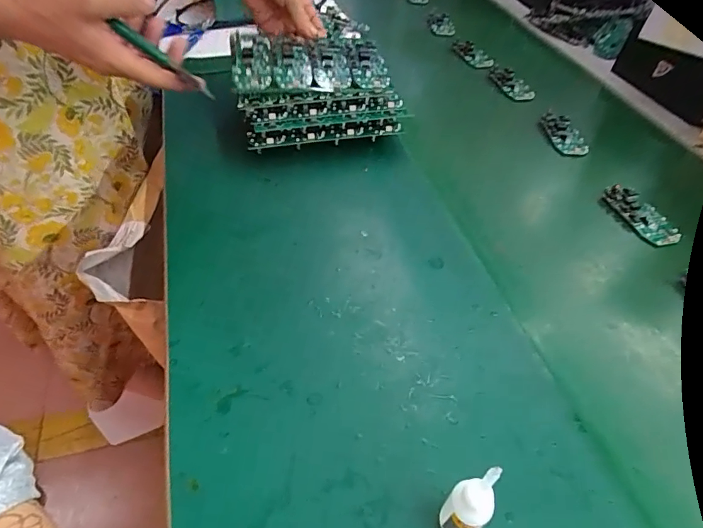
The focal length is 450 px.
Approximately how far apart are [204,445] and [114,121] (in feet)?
1.51

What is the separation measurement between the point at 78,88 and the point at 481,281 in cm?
50.2

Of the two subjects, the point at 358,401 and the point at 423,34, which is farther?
the point at 423,34

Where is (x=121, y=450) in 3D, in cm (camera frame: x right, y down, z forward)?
(-53.5, 43.2, 105.2)

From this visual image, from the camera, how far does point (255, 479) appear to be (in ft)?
1.01

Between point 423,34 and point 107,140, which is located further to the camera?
point 423,34

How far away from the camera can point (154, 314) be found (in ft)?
1.89

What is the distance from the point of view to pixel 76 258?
65.0 centimetres

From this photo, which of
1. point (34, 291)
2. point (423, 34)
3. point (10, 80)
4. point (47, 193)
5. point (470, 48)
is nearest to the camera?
point (10, 80)

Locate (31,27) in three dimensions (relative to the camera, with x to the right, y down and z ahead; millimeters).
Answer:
(-262, -194, 371)

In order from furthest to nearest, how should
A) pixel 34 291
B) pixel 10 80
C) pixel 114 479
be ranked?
pixel 114 479
pixel 34 291
pixel 10 80

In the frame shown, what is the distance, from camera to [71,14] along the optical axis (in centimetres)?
36.5

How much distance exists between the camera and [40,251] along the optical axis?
595 mm

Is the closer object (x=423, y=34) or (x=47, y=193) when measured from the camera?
(x=47, y=193)

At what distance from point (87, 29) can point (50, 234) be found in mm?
323

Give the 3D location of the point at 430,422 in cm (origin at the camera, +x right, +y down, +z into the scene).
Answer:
(5.9, 11.9, 34.1)

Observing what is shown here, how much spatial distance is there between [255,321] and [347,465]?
14.8 centimetres

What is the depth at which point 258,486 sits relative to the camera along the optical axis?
1.002ft

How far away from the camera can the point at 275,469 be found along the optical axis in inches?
12.33

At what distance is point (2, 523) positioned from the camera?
288 mm

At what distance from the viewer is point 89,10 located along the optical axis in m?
0.36

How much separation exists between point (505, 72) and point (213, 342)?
641mm

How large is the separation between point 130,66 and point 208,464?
0.34 m
